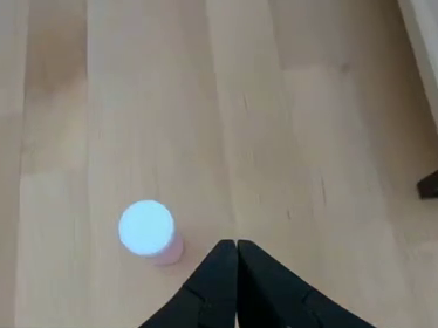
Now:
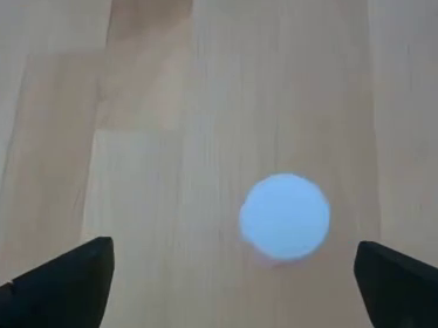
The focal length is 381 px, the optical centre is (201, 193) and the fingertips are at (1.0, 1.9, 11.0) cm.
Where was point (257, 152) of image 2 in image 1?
[141, 177]
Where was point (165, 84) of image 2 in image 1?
[72, 134]
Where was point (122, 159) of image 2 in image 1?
[44, 197]
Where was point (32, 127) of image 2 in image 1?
out of view
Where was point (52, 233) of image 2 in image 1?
out of view
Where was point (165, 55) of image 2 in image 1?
[70, 112]
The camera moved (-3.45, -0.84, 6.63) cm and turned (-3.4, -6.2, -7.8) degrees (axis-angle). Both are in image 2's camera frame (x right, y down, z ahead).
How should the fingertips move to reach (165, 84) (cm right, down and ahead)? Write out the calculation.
Same point in image 1: (72, 134)
Lens distortion: small
With the camera's turn undone = (72, 134) rotated by (3.4, 6.2, 7.8) degrees = (126, 99)
Shift in x = 126 - 165 = -39 px
Pixels from centre = 126 - 201 = -75 px
Depth = (focal length * move right - pixels from centre * move ahead) / shift = (381 * (-3.45) - (-75) * 6.63) / (-39) = (-1314.45 - (-497.25)) / (-39) = -817.2 / (-39) = 21.0 cm
Right of the camera = (x - centre x) * depth / focal length = (165 - 201) * 21.0 / 381 = -2.0 cm
Down from the camera = (y - centre y) * depth / focal length = (84 - 193) * 21.0 / 381 = -6.0 cm
Offset = (right, down, depth) - fingertips = (-2.0, -6.0, 21.0) - (1.0, 1.9, 11.0) = (-3.0, -7.9, 10.0) cm
Between the fingers? no
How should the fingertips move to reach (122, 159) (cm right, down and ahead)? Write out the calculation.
Same point in image 1: (44, 197)
Lens distortion: small
With the camera's turn undone = (44, 197) rotated by (3.4, 6.2, 7.8) degrees = (92, 157)
Shift in x = 92 - 122 = -30 px
Pixels from centre = 92 - 201 = -109 px
Depth = (focal length * move right - pixels from centre * move ahead) / shift = (381 * (-3.45) - (-109) * 6.63) / (-30) = (-1314.45 - (-722.67)) / (-30) = -591.78 / (-30) = 19.7 cm
Right of the camera = (x - centre x) * depth / focal length = (122 - 201) * 19.7 / 381 = -4.1 cm
Down from the camera = (y - centre y) * depth / focal length = (159 - 193) * 19.7 / 381 = -1.8 cm
Offset = (right, down, depth) - fingertips = (-4.1, -1.8, 19.7) - (1.0, 1.9, 11.0) = (-5.1, -3.7, 8.7) cm
Between the fingers? no
